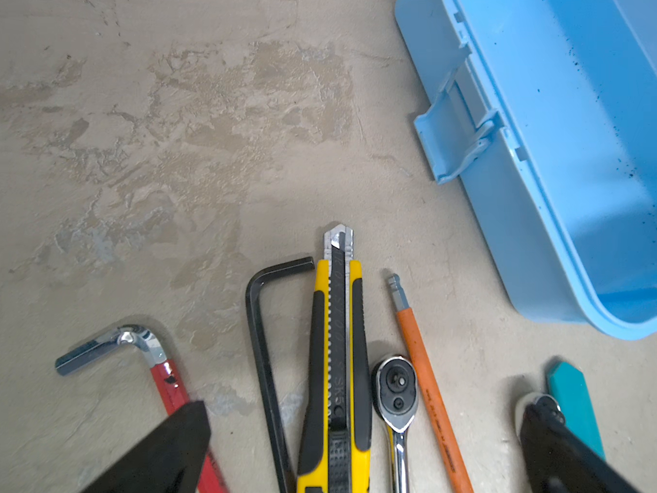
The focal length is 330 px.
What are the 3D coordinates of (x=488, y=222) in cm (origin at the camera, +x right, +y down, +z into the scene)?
(10.5, -1.5, 20.1)

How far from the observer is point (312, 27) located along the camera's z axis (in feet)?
0.826

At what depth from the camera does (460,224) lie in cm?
21.9

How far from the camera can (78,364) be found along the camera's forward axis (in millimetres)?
193

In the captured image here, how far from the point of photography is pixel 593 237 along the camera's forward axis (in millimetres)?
217

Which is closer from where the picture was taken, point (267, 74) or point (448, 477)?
point (448, 477)

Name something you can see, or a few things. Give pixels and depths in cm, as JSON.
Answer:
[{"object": "yellow utility knife", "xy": [335, 384], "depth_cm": 18.4}]

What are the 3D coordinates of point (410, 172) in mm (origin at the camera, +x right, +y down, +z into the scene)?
(60, -50, 227)

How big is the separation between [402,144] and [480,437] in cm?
18.7

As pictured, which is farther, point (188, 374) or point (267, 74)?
point (267, 74)

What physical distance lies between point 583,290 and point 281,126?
0.203 metres

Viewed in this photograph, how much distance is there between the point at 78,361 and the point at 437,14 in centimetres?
27.7

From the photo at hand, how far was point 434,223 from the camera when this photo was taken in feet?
0.720

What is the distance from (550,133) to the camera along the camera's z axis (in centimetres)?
23.4

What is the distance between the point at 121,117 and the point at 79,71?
0.151 ft

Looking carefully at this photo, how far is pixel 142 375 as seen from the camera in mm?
199

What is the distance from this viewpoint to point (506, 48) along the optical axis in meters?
0.249
